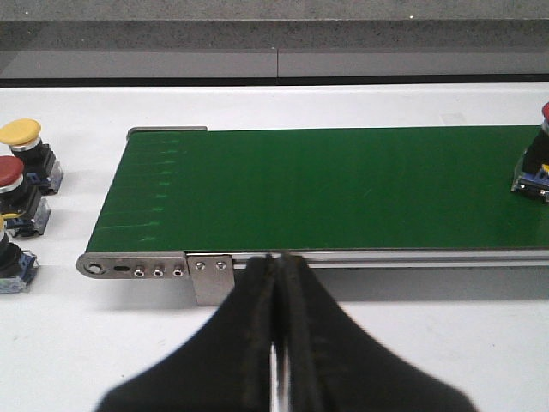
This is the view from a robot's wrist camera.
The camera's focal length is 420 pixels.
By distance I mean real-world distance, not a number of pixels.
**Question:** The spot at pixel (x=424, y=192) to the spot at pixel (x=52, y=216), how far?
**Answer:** 360 millimeters

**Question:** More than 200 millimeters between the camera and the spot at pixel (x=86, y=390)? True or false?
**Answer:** true

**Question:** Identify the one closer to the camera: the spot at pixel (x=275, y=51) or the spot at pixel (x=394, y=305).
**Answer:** the spot at pixel (x=394, y=305)

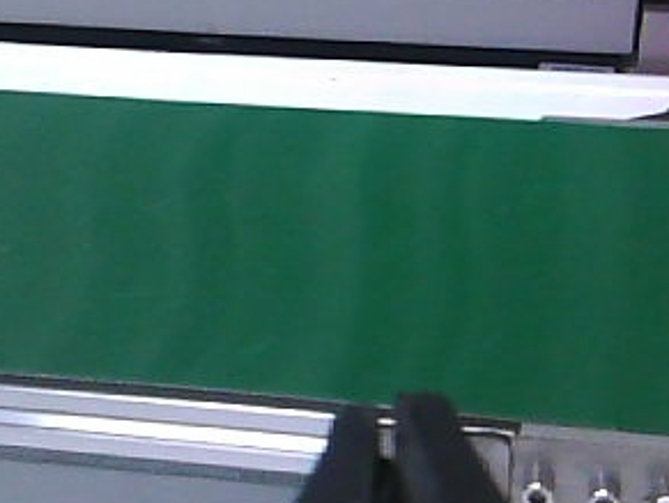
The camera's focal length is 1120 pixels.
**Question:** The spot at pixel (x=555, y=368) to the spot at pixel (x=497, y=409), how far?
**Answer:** 21 millimeters

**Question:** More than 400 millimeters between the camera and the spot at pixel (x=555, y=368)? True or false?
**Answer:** false

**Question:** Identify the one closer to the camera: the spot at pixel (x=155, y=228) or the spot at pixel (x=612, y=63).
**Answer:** the spot at pixel (x=155, y=228)

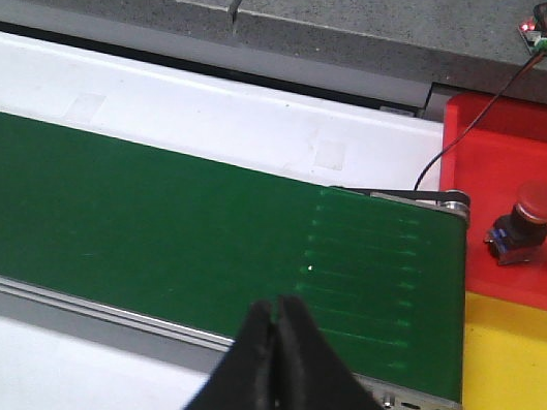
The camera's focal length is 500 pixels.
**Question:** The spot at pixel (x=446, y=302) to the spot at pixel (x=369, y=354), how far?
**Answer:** 68 millimeters

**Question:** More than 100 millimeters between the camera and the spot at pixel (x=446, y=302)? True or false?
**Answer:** true

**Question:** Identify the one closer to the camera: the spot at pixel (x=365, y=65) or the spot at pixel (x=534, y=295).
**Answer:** the spot at pixel (x=534, y=295)

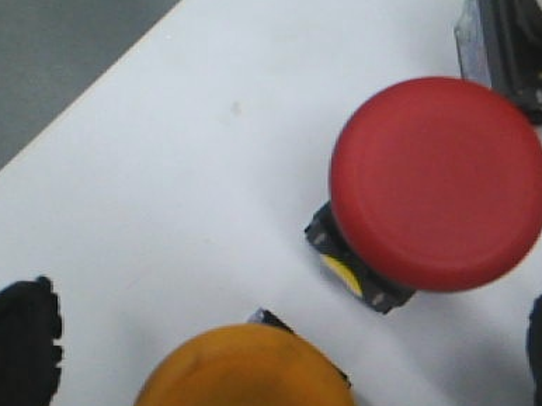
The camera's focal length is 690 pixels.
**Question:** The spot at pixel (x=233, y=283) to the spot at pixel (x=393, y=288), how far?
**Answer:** 54 millimeters

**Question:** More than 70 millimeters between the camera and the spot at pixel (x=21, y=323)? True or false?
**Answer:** true

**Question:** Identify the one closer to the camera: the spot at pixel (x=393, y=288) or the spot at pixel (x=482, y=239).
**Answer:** the spot at pixel (x=482, y=239)

